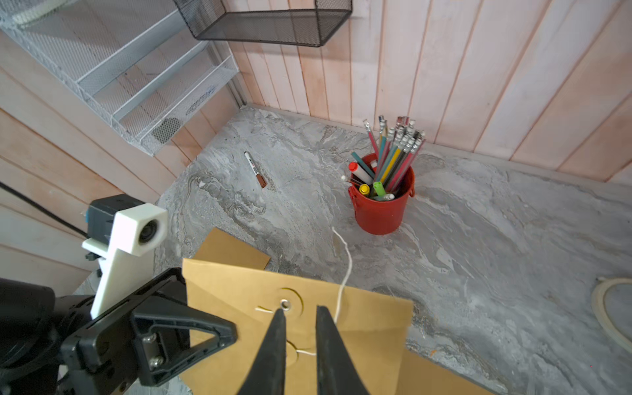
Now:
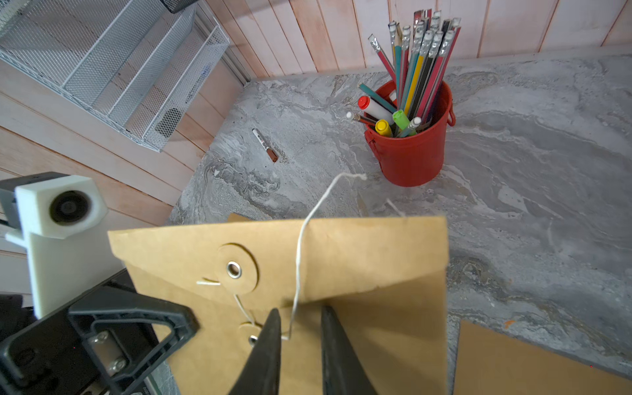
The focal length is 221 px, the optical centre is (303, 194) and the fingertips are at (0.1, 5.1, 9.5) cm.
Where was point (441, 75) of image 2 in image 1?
[409, 163]
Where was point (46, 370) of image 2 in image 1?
[107, 360]
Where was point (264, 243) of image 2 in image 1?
[311, 293]
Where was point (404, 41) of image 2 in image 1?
[388, 136]
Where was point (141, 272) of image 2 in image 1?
[203, 293]
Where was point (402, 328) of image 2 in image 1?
[376, 352]
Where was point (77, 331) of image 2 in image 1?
[134, 331]
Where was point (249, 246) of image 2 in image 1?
[300, 293]
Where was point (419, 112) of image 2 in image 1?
[391, 183]
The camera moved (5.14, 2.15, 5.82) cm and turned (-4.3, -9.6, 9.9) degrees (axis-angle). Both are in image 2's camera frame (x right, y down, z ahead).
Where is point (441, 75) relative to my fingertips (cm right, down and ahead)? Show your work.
In image 1: (409, 163)
Lens distortion: small, but non-square pixels can throw off triangulation
Depth by eye: about 23.5 cm
Right of the camera: about 14.8 cm
Down from the camera: about -11.9 cm
From the fingertips = (right, down, depth) - fingertips = (14.8, -11.9, 23.5) - (0.1, 5.1, 9.5) = (14.7, -17.0, 14.0) cm
Is that point where the fingertips would close? no
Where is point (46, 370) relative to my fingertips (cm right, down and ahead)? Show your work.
In image 1: (107, 360)
Lens distortion: small
Without the rotation = (107, 360) rotated by (4.3, 9.6, -9.9) degrees = (197, 343)
Shift in x = 197 - 46 = 151 px
Pixels from centre = 197 - 303 = -106 px
Depth = (focal length * move right - pixels from centre * move ahead) / shift = (221 * 5.14 - (-106) * 5.82) / 151 = (1135.94 - (-616.92)) / 151 = 1752.86 / 151 = 11.6 cm
Right of the camera: about -13.5 cm
Down from the camera: about 8.6 cm
From the fingertips = (right, down, depth) - fingertips = (-13.5, 8.6, 11.6) - (0.1, 5.1, 9.5) = (-13.6, 3.5, 2.1) cm
Is that point where the fingertips would close? no
